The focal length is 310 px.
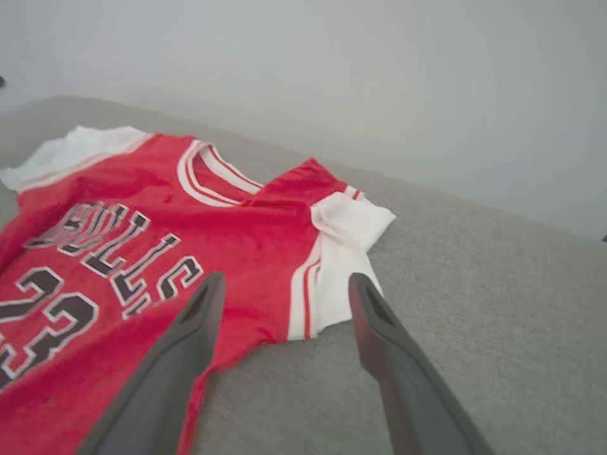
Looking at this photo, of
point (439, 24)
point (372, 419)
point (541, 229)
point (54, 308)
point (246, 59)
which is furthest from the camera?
point (246, 59)

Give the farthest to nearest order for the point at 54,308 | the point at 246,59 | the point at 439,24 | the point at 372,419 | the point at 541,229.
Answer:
the point at 246,59
the point at 439,24
the point at 541,229
the point at 54,308
the point at 372,419

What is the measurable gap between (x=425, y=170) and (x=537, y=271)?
30.3 cm

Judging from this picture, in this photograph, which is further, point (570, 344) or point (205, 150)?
point (205, 150)

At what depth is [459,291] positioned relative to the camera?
0.23m

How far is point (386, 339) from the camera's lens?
0.08m

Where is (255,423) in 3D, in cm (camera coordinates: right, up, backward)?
(-2.7, -11.1, -16.7)

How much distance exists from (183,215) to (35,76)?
3.194ft

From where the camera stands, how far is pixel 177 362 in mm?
69

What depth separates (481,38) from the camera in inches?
15.65

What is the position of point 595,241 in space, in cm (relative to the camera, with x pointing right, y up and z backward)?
(26.9, -1.3, -29.4)

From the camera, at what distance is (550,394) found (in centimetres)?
18.4

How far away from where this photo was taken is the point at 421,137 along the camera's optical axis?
502 mm

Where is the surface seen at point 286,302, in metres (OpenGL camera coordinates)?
(-0.011, -0.049, -0.200)

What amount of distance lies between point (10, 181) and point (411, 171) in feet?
1.80

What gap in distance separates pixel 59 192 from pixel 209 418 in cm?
25.8

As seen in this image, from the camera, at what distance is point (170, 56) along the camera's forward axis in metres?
0.61

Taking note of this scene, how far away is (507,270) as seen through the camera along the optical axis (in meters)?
0.26

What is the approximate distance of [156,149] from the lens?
1.150ft

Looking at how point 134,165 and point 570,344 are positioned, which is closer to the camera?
point 570,344

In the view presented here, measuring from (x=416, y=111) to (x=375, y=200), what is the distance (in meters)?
0.24

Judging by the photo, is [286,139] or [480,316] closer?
[480,316]

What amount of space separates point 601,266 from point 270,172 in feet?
1.03
